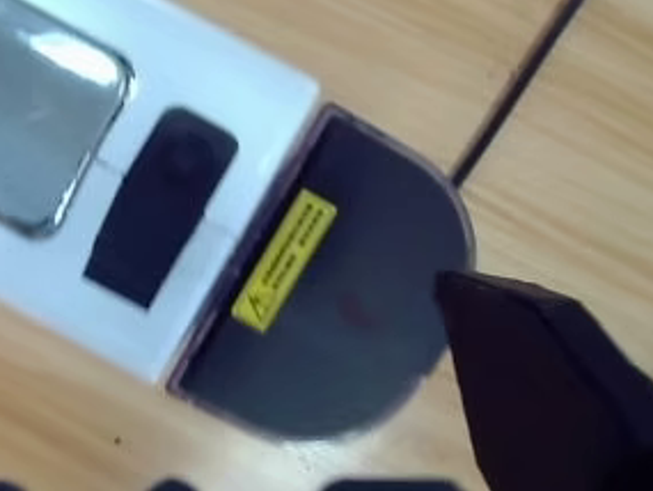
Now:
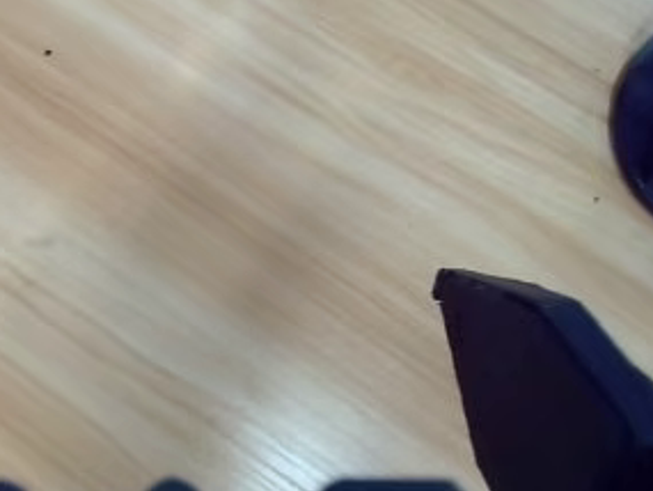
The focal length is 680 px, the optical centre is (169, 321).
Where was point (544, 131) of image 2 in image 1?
out of view
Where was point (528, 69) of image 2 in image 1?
hidden
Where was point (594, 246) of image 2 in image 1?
out of view
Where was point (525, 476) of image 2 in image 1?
on the gripper
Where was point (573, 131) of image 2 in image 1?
out of view
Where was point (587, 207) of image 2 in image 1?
out of view
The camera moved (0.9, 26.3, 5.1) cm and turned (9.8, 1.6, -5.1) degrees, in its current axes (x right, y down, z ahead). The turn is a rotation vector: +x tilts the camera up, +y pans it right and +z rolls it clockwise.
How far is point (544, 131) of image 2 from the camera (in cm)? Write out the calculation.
Same point in image 1: out of view, so can't triangulate
Estimated depth ~ 30.9 cm
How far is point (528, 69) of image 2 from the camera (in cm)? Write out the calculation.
Same point in image 1: hidden, so can't triangulate
Estimated depth ~ 31.2 cm
